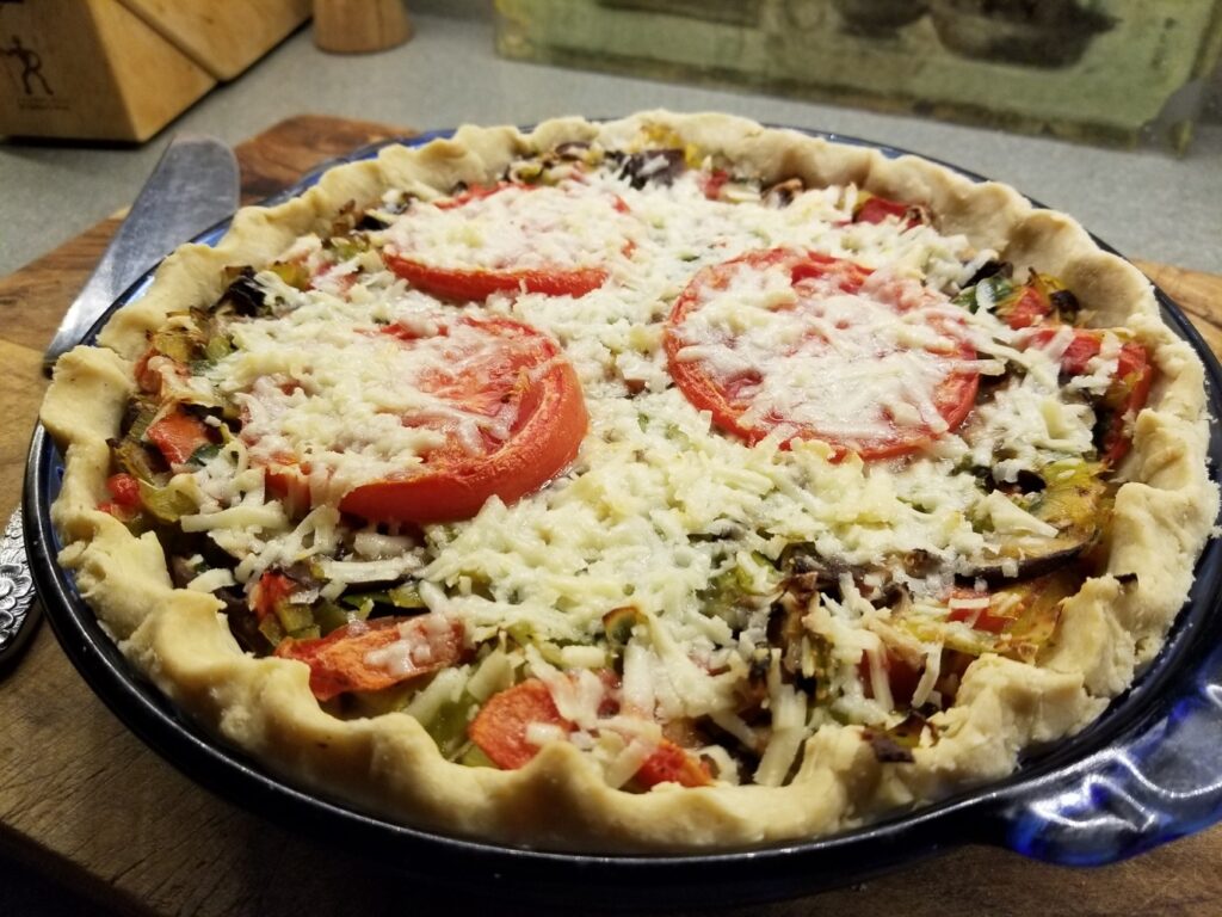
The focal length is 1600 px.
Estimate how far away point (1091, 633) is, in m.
0.288
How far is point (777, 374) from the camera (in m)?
0.346
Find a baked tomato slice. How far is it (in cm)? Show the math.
Position in the image: (820, 354)
Edge pixels: (668, 324), (976, 386)
Size in the image = √((976 − 668)² + (386 − 324)²) = 314 px
Real size ≈ 6.9 cm
Depth = focal length × real size / size in the image = 1600 × 6.9 / 314 = 35.2 cm
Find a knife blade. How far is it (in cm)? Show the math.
Position in the image: (155, 226)
Edge pixels: (43, 368), (223, 143)
Size in the image = √((223 − 43)² + (368 − 143)²) = 288 px
Real size ≈ 8.2 cm
Depth = focal length × real size / size in the image = 1600 × 8.2 / 288 = 45.6 cm
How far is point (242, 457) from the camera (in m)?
0.326
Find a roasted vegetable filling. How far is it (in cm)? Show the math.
Position in the image: (634, 460)
Edge pixels: (113, 460), (1118, 467)
Size in the image = √((1118 − 113)² + (467 − 460)²) = 1005 px
Real size ≈ 20.6 cm
Depth = focal length × real size / size in the image = 1600 × 20.6 / 1005 = 32.8 cm
